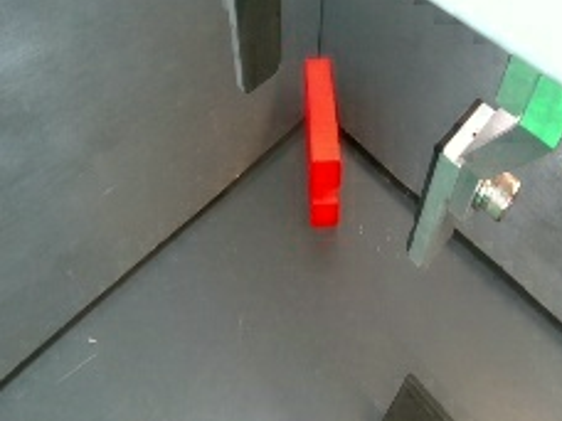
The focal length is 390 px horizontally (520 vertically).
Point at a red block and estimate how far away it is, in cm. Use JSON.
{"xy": [321, 107], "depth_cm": 32.7}
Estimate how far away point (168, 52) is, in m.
0.328
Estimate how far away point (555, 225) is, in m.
0.299
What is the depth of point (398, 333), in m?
0.303
